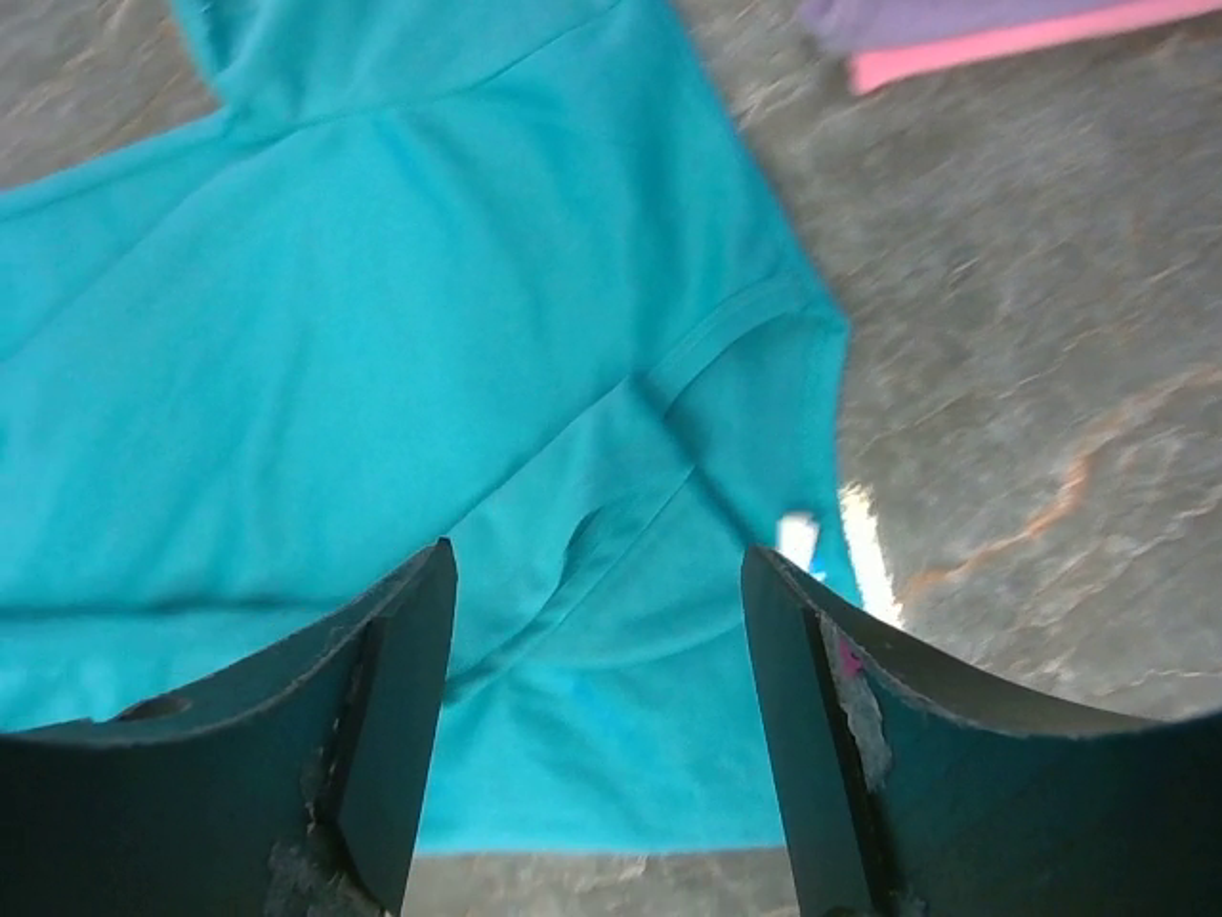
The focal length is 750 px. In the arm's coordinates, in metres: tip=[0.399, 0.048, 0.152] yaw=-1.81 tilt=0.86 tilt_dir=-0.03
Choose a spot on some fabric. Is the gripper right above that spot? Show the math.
Fabric: at (850, 29)
Going straight down, the gripper lands at: (684, 504)
Gap right in the image ≈ 0.057 m
Gap up in the image ≈ 0.155 m
Image right, in the arm's axes = (cos(yaw), sin(yaw)) = (cos(-1.81), sin(-1.81)) = (-0.237, -0.972)
Image up, in the arm's axes = (-sin(yaw), cos(yaw)) = (0.972, -0.237)
Move = gap right × image right + gap up × image up = 0.057 × (-0.237, -0.972) + 0.155 × (0.972, -0.237) = (0.137, -0.092) m
New position = tip + move = (0.399, 0.048) + (0.137, -0.092) = (0.536, -0.044) m
Length of the move = √(0.137² + (-0.092)²) = 0.165 m
Lined up (within 0.02 m)? 0.165 ≥ 0.02, so no
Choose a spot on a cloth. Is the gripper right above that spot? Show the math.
Cloth: at (468, 281)
Going straight down, the gripper lands at: (684, 504)
Gap right in the image ≈ -0.084 m
Gap up in the image ≈ 0.086 m
Image right, in the arm's axes = (cos(yaw), sin(yaw)) = (cos(-1.81), sin(-1.81)) = (-0.237, -0.972)
Image up, in the arm's axes = (-sin(yaw), cos(yaw)) = (0.972, -0.237)
Move = gap right × image right + gap up × image up = -0.084 × (-0.237, -0.972) + 0.086 × (0.972, -0.237) = (0.103, 0.061) m
New position = tip + move = (0.399, 0.048) + (0.103, 0.061) = (0.502, 0.109) m
Length of the move = √(0.103² + 0.061²) = 0.120 m
Lined up (within 0.02 m)? 0.120 ≥ 0.02, so no
